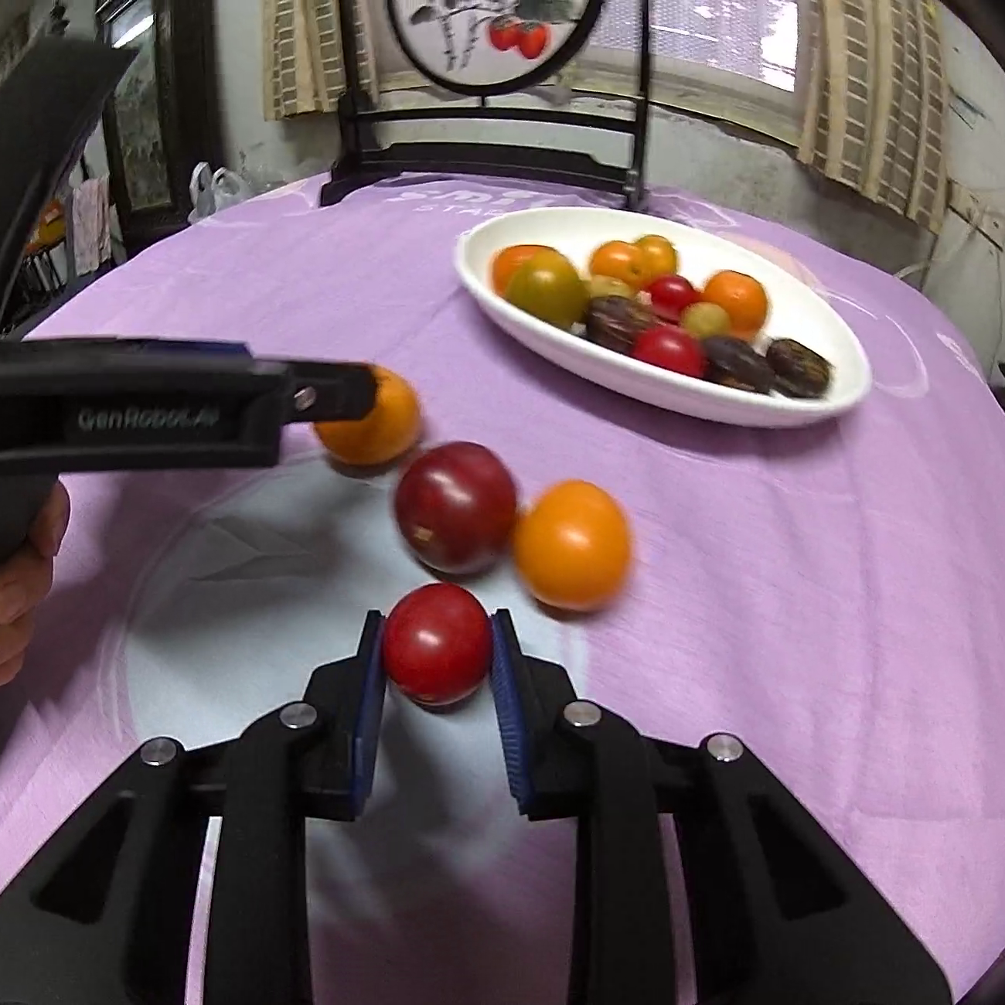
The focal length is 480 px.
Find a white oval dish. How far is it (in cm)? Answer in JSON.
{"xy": [835, 340], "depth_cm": 20.6}
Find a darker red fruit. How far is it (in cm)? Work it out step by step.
Pixel: (456, 506)
Endpoints: (395, 491), (516, 524)
Size in pixels = √((516 − 395)² + (524 − 491)²) = 125 px
Physical size ≈ 3.7 cm
Distance = focal length × physical size ÷ size in pixels = 480 × 3.7 ÷ 125 = 14.2 cm
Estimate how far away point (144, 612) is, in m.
0.142
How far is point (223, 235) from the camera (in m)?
0.387
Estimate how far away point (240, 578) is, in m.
0.151
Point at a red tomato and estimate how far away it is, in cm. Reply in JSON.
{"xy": [437, 652], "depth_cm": 10.3}
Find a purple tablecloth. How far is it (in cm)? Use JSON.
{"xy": [796, 619], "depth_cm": 12.7}
